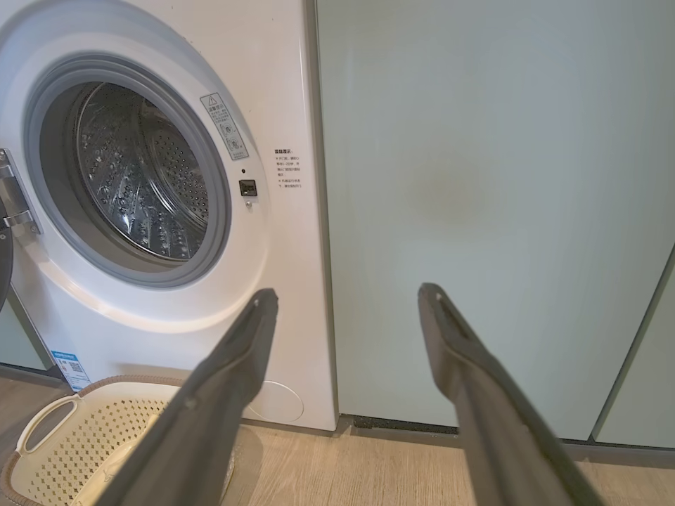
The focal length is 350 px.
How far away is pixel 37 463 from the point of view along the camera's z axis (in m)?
0.502

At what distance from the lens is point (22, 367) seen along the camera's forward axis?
2.675 ft

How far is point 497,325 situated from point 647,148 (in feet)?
0.871

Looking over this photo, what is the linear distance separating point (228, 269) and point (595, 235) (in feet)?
1.600

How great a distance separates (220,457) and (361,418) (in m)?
0.604

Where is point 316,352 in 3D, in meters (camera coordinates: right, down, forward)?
(-0.032, 0.156, 0.544)

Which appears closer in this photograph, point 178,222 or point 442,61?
point 442,61

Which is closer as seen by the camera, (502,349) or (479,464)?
(479,464)

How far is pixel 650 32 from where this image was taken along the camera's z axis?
0.972ft

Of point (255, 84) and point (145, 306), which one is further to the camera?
point (145, 306)

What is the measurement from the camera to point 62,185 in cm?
54.3

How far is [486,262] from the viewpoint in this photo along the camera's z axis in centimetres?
42.4

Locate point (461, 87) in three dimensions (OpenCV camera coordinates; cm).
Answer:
(12.6, -16.9, 34.4)

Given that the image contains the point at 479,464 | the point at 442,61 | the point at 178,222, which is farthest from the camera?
the point at 178,222

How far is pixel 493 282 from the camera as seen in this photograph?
0.435 metres

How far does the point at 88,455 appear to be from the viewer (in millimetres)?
584

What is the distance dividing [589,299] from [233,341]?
0.488 metres

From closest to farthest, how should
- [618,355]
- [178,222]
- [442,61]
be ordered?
[442,61] < [618,355] < [178,222]

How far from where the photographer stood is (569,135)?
346mm

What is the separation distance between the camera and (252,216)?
474mm

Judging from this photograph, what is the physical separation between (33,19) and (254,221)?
352 mm

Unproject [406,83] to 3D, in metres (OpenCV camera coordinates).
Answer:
(0.071, -0.175, 0.351)

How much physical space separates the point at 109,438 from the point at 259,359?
72.9 centimetres
